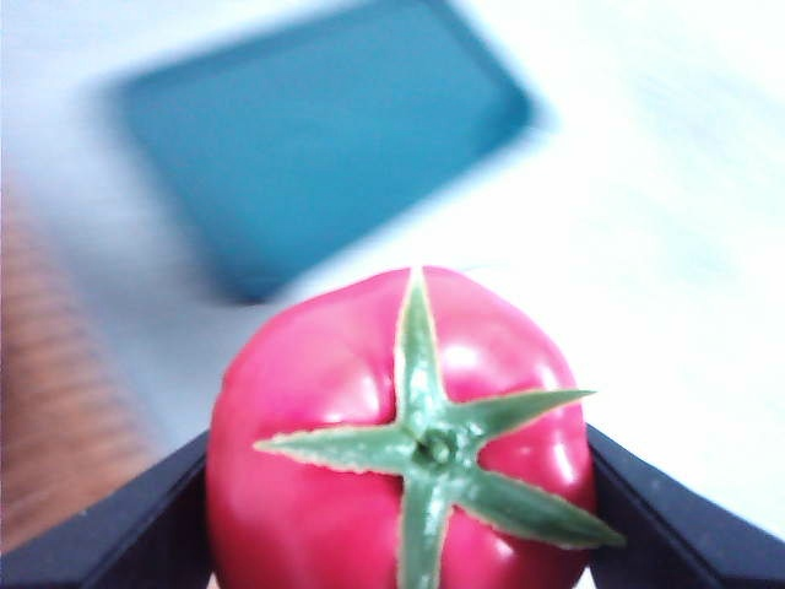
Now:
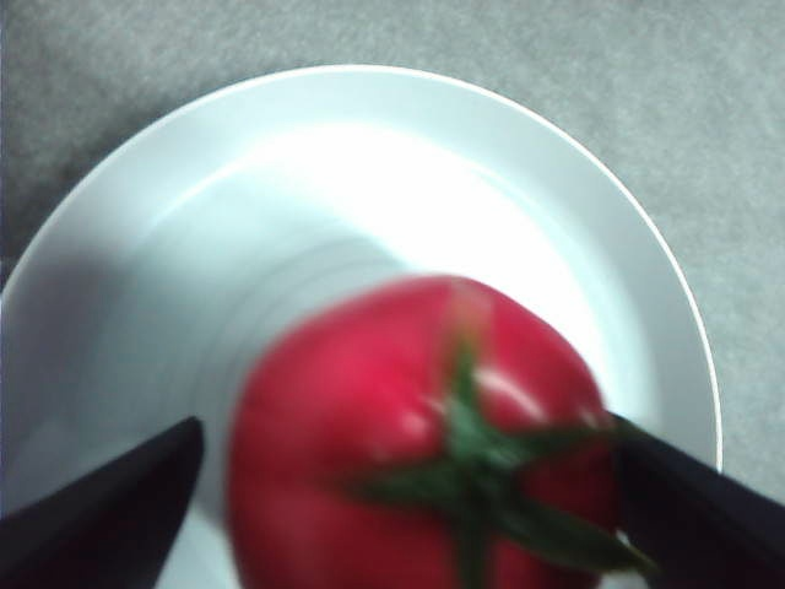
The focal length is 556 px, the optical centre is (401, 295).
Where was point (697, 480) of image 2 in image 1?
on the gripper
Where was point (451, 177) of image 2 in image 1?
[575, 330]
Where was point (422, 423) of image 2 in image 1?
moved
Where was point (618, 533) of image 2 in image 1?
on the gripper
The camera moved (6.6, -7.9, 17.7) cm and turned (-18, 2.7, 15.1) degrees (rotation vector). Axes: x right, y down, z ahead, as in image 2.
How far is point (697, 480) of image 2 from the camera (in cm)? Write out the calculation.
Match in image 1: it moves with the camera, so can't triangulate
Depth by eye ≈ 8.9 cm
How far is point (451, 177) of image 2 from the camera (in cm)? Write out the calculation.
Match in image 1: (575, 330)
Lens distortion: small
Without the rotation = (575, 330) rotated by (18, -2.7, -15.1) degrees = (533, 110)
Shift in x = 533 − 451 = 82 px
Pixels from centre = 533 − 401 = 132 px
Depth = (focal length × move right − pixels from centre × move ahead) / shift = (556 × 6.6 − 132 × 17.7) / 82 = (3669.6 − 2336.4) / 82 = 1333.2 / 82 = 16.3 cm
